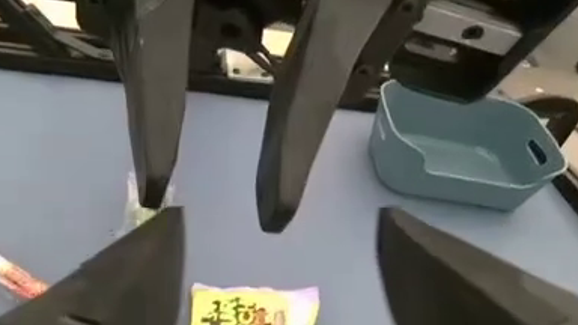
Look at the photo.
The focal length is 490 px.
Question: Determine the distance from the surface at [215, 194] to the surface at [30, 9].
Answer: 0.248m

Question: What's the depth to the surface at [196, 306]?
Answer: 0.288m

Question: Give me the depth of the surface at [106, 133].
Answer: 0.401m

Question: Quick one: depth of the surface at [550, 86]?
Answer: 3.063m

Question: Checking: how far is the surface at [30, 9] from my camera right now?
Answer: 0.420m

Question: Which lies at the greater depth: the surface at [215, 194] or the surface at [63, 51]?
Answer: the surface at [63, 51]

